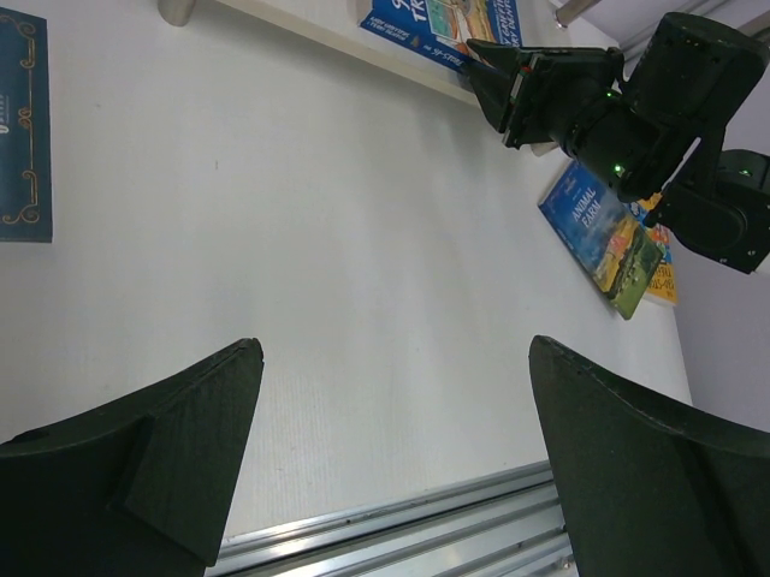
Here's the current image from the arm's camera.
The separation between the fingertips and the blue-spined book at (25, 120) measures 286 millimetres.
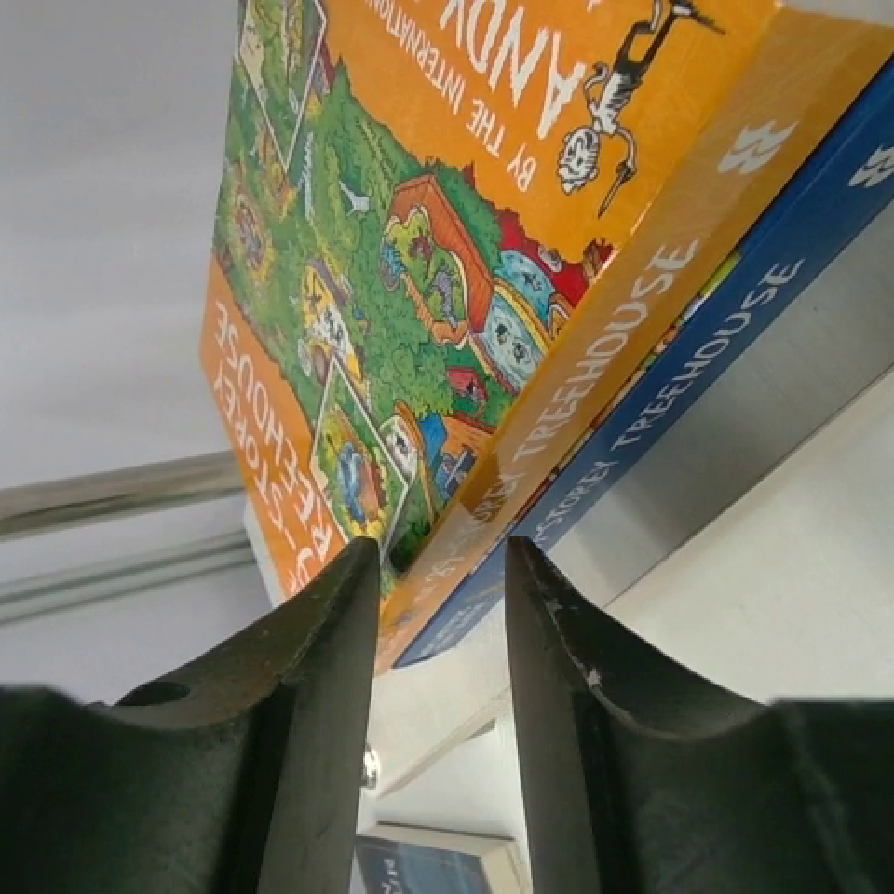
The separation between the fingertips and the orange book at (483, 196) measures 73 millimetres.
